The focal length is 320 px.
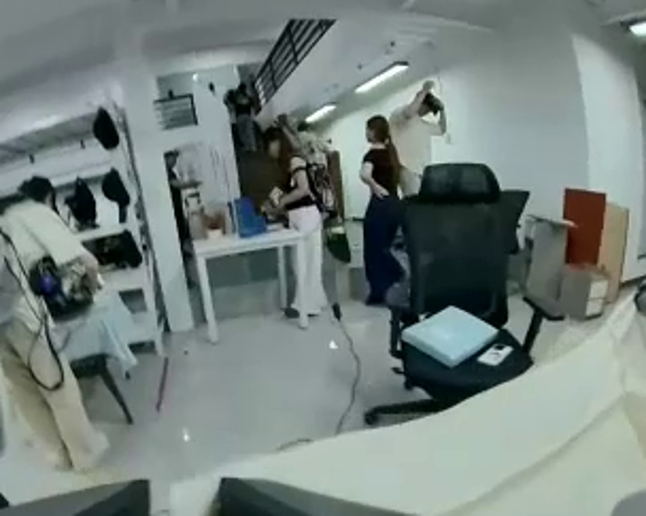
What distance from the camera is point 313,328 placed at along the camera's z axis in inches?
102.48

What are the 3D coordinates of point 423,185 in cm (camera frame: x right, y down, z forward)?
(44.3, -31.4, 150.7)

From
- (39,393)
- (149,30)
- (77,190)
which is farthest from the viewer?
(149,30)

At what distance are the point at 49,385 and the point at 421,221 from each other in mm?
1697

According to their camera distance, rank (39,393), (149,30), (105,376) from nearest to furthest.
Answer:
1. (39,393)
2. (105,376)
3. (149,30)

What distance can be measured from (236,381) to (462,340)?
4.080ft

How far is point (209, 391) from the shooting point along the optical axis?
1669mm

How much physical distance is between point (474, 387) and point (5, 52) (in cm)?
386.0

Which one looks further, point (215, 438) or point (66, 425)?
point (215, 438)

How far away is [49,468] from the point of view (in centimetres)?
89.1

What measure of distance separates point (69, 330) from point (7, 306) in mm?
414

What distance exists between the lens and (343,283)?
132.79 inches

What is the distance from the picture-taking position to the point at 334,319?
275.7 centimetres

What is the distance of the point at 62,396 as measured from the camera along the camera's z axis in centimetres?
87.1

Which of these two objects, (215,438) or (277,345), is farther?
(277,345)

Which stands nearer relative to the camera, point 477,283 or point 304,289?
point 477,283

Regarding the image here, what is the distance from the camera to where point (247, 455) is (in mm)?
1210

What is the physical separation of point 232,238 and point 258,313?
843 millimetres

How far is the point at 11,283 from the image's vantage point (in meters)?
0.706

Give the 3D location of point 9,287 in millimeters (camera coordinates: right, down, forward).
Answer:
(-978, 51, 696)

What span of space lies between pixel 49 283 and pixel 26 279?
0.280ft

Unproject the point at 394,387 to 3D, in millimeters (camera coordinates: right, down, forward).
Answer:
(428, 695, 1792)

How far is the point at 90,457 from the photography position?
3.168 feet
